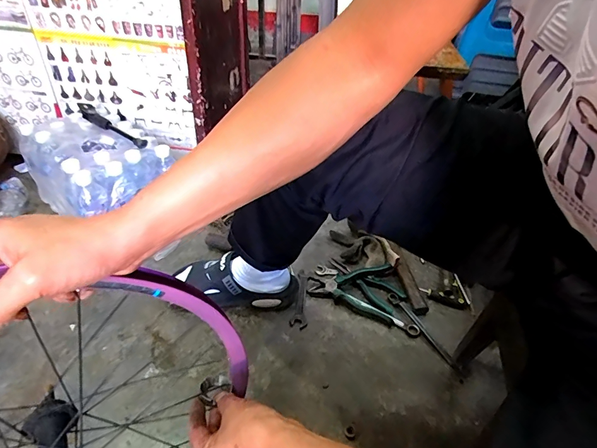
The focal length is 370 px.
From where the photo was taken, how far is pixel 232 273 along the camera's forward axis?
730 mm

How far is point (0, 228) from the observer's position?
0.27 m

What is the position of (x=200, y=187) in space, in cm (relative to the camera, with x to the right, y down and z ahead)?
(-8.1, -3.0, 30.7)

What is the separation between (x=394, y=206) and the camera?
0.39 m

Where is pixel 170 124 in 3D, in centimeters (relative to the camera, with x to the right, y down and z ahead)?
(-35.7, -27.8, 104.5)

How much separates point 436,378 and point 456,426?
8.5 cm

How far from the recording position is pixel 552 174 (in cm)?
23.4

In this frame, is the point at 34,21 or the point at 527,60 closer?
the point at 527,60

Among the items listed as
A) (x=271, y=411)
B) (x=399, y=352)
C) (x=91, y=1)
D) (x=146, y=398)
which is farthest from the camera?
(x=91, y=1)

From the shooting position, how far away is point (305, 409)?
62.1cm

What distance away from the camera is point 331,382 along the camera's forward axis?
2.171 ft

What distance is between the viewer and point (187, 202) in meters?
0.31

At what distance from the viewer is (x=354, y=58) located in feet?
0.96

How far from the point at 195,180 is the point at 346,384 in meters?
0.50

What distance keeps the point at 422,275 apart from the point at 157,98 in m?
0.82

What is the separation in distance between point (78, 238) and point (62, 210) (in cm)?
81.0

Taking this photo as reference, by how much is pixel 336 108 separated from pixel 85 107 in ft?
2.98

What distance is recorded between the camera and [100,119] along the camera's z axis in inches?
36.96

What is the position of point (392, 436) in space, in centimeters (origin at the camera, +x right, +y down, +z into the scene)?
(15.3, 34.7, 60.9)

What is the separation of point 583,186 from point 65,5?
3.651 ft

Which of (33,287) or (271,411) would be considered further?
(271,411)

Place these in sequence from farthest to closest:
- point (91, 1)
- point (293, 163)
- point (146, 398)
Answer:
point (91, 1) → point (146, 398) → point (293, 163)

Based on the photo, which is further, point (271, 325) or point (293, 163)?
point (271, 325)
